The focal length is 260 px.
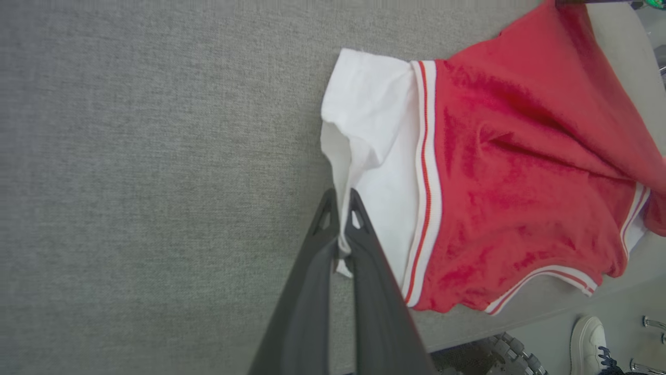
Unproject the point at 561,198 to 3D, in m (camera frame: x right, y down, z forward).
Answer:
(0.191, 0.017, 0.203)

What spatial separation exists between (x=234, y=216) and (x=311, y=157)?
0.177 ft

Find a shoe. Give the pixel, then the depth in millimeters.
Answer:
[590, 344], 724 millimeters

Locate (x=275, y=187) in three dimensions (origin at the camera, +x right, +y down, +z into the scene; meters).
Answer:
(-0.032, 0.005, 0.143)

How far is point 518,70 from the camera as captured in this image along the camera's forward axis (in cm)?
21.2

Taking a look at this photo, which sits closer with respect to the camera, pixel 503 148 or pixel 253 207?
pixel 253 207

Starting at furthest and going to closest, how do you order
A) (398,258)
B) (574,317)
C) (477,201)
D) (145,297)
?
(574,317) > (477,201) > (398,258) > (145,297)

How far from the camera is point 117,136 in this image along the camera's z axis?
12.0cm

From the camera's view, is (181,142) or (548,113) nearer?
(181,142)

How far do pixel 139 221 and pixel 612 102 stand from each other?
44.5 centimetres

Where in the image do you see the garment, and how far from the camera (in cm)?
(520, 171), 19.7 cm

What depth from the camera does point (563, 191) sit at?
20.5 centimetres

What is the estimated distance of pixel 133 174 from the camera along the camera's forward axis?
0.398 feet

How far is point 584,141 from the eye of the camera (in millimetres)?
204

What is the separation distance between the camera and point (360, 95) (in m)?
0.156

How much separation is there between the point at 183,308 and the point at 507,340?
0.573m

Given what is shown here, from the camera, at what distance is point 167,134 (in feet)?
0.416

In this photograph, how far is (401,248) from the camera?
15.9 centimetres

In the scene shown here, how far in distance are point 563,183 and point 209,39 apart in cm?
28.3
